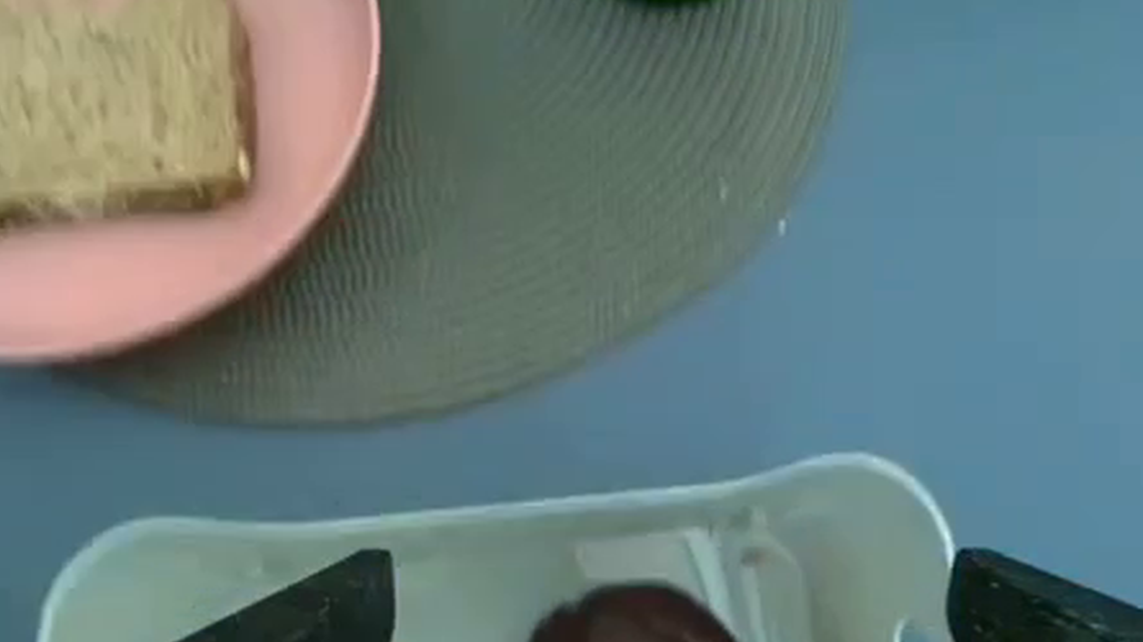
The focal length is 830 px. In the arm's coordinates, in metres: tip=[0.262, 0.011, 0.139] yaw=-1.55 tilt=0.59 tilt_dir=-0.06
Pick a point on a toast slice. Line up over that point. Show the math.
Toast slice: pixel (75, 88)
Going straight down, the gripper lands at: (608, 604)
Offset right in the picture ≈ -0.163 m
Offset up in the picture ≈ 0.154 m
Picture right, in the arm's axes = (cos(yaw), sin(yaw)) = (cos(-1.55), sin(-1.55)) = (0.021, -1.000)
Picture up, in the arm's axes = (-sin(yaw), cos(yaw)) = (1.000, 0.021)
Move = offset right · picture right + offset up · picture up = -0.163 · (0.021, -1.000) + 0.154 · (1.000, 0.021) = (0.151, 0.166) m
Goal = tip + move = (0.262, 0.011) + (0.151, 0.166) = (0.413, 0.177) m
Distance to move = √(0.151² + 0.166²) = 0.224 m
Lined up before moving (within 0.02 m)? 0.224 ≥ 0.02, so no
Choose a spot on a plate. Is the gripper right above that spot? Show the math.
Plate: pixel (68, 291)
Going straight down, the gripper lands at: (608, 604)
Offset right in the picture ≈ -0.161 m
Offset up in the picture ≈ 0.092 m
Picture right, in the arm's axes = (cos(yaw), sin(yaw)) = (cos(-1.55), sin(-1.55)) = (0.021, -1.000)
Picture up, in the arm's axes = (-sin(yaw), cos(yaw)) = (1.000, 0.021)
Move = offset right · picture right + offset up · picture up = -0.161 · (0.021, -1.000) + 0.092 · (1.000, 0.021) = (0.089, 0.163) m
Goal = tip + move = (0.262, 0.011) + (0.089, 0.163) = (0.351, 0.174) m
Distance to move = √(0.089² + 0.163²) = 0.186 m
Lined up (within 0.02 m)? 0.186 ≥ 0.02, so no
